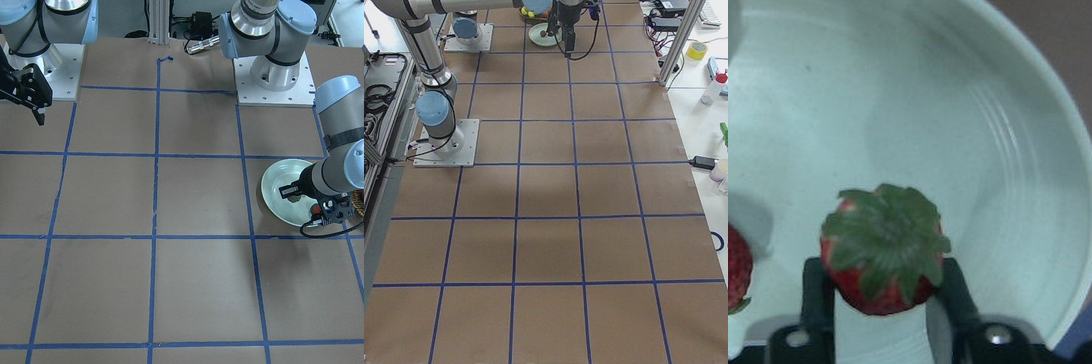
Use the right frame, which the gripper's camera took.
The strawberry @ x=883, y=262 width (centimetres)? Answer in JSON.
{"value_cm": 3.0}
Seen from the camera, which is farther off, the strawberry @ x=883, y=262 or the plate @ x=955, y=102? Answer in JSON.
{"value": "plate"}
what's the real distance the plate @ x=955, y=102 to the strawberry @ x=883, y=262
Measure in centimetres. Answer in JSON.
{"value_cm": 5.2}
